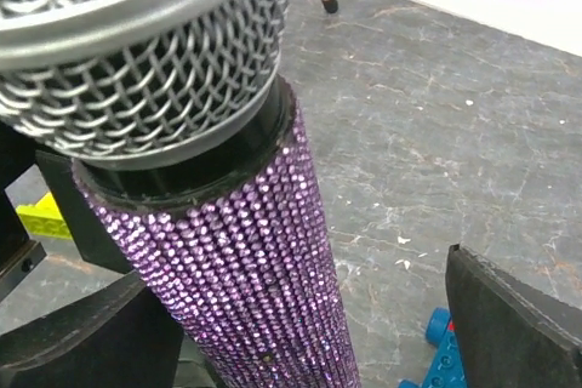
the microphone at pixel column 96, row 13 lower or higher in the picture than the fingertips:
Higher.
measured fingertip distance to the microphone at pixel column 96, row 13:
10 cm.
